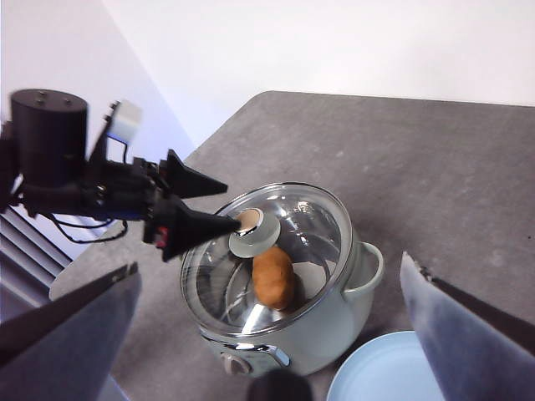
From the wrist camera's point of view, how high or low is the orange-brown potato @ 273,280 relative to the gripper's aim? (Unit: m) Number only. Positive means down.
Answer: 0.204
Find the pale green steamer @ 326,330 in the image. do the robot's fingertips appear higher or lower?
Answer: higher
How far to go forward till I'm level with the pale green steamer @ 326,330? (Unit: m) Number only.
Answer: 0.233
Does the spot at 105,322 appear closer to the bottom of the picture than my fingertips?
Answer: yes
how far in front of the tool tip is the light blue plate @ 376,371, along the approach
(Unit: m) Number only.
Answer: 0.237
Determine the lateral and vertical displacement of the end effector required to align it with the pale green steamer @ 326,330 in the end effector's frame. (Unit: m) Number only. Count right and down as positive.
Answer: (0.060, 0.224)
